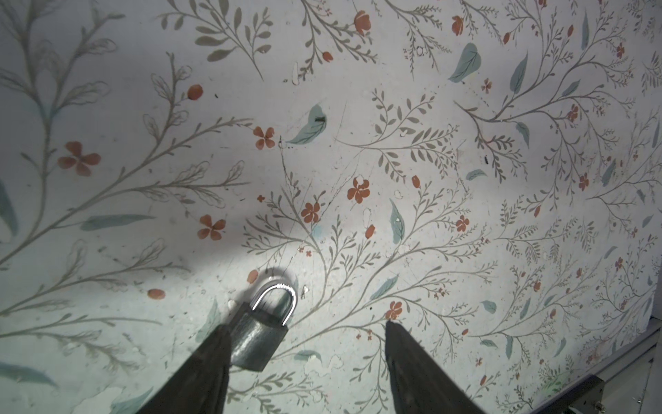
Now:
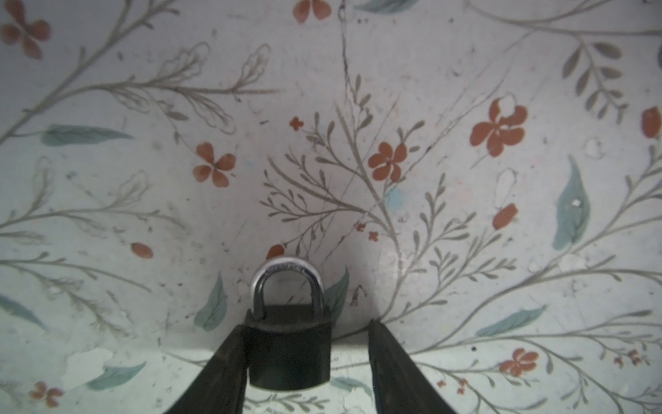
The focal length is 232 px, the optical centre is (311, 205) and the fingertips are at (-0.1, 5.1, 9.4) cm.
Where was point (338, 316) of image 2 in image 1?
[294, 308]
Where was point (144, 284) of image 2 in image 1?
[156, 320]
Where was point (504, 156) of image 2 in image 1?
[363, 202]
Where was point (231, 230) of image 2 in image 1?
[223, 267]
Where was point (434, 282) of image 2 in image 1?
[344, 273]
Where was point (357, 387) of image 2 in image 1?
[311, 355]
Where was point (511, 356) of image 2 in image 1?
[389, 307]
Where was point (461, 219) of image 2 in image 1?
[350, 236]
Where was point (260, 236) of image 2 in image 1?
[242, 266]
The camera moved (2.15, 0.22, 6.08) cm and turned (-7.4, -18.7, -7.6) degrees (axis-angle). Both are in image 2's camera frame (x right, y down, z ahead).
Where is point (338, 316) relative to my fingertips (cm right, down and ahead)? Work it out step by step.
Match in image 1: (294, 308)
Lens distortion: small
With the camera's turn undone = (294, 308) rotated by (7.4, 18.7, 7.6) degrees = (358, 277)
Parallax in y = 277 - 316 = -39 px
Pixels from centre = 277 - 205 = 72 px
Depth = (focal length · move down - pixels from centre · move ahead) / parallax = (232 · 0.22 - 72 · 6.08) / (-39) = (51.04 - 437.76) / (-39) = -386.72 / (-39) = 9.9 cm
Right of the camera ≈ 1.2 cm
Down from the camera ≈ 4.5 cm
From the fingertips = (right, down, depth) - fingertips = (1.2, 4.5, 9.9) - (-0.1, 5.1, 9.4) = (1.3, -0.6, 0.5) cm
Is that point where the fingertips would close? maybe
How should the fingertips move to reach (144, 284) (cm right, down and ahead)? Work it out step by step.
Match in image 1: (156, 320)
Lens distortion: small
With the camera's turn undone = (156, 320) rotated by (7.4, 18.7, 7.6) degrees = (244, 259)
Parallax in x = 244 - 144 = 100 px
Pixels from centre = 244 - 311 = -67 px
Depth = (focal length · move right - pixels from centre · move ahead) / parallax = (232 · 2.15 - (-67) · 6.08) / 100 = (498.8 - (-407.36)) / 100 = 906.16 / 100 = 9.1 cm
Right of the camera ≈ -6.5 cm
Down from the camera ≈ 2.9 cm
From the fingertips = (right, down, depth) - fingertips = (-6.5, 2.9, 9.1) - (-0.1, 5.1, 9.4) = (-6.4, -2.2, -0.3) cm
Is that point where the fingertips would close? no
